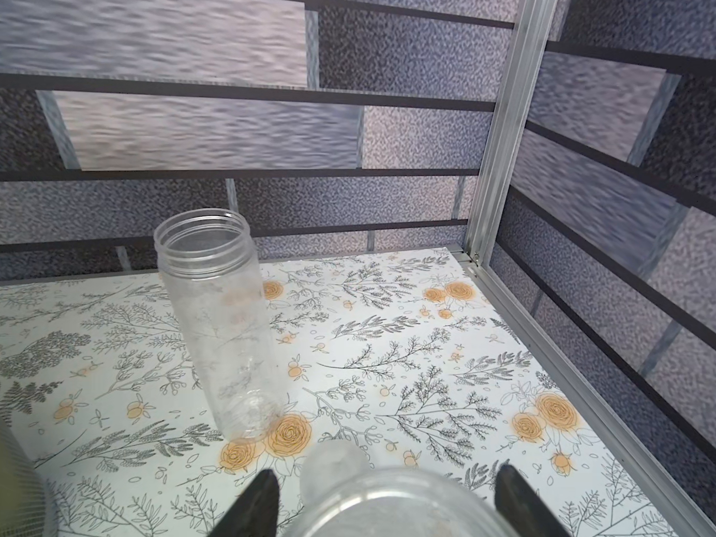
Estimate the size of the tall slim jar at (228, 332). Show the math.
True size ≈ 18.0 cm
Edge pixels: (192, 210), (259, 437)
Size in pixels = sqrt((259 - 192)^2 + (437 - 210)^2) = 237 px
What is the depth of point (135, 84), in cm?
39.8
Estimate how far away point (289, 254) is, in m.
0.564
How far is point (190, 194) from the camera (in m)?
0.475
